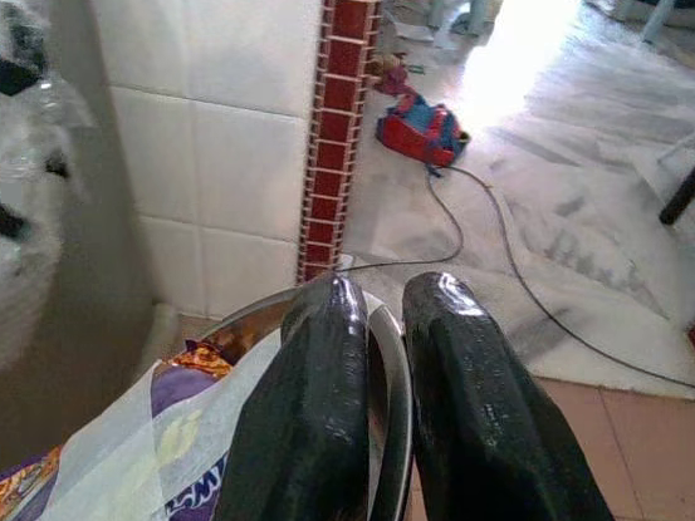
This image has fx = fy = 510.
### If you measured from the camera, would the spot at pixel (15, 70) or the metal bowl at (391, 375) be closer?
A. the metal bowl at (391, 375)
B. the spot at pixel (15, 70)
A

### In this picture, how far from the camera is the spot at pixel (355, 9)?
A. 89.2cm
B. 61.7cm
B

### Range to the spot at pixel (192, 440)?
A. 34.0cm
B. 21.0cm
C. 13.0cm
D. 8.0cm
C

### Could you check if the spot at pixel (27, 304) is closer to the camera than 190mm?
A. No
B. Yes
A

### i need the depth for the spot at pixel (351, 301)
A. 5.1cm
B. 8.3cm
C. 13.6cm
B

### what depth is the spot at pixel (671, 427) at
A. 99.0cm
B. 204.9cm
A

